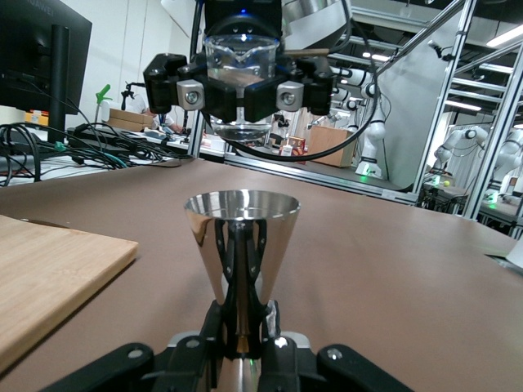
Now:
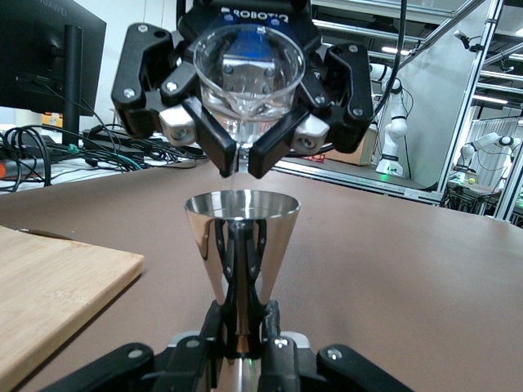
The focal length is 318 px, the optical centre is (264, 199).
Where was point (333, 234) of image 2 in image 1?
[311, 228]
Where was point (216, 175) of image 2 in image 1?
[201, 175]
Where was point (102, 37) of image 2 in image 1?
[87, 37]
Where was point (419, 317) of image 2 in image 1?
[385, 296]
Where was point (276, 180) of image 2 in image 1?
[259, 179]
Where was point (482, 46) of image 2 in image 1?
[453, 56]
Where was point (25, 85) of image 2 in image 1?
[11, 82]
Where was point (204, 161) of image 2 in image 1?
[189, 160]
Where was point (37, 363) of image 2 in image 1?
[54, 324]
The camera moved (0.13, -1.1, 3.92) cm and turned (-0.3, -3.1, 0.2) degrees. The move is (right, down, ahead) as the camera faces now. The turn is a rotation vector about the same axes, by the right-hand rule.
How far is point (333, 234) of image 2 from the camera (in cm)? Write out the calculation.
In image 1: (311, 228)
Lens distortion: small
Without the rotation = (311, 228) rotated by (0.3, 3.1, -0.2) degrees = (329, 226)
Disparity in y = 226 − 234 = -8 px, too small to triangulate
Depth by eye ≈ 59.1 cm
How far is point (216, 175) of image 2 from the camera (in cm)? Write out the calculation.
In image 1: (201, 175)
Lens distortion: small
Without the rotation = (201, 175) rotated by (0.3, 3.1, -0.2) degrees = (219, 174)
Disparity in x = 219 − 216 = 3 px, too small to triangulate
Depth by eye ≈ 98.3 cm
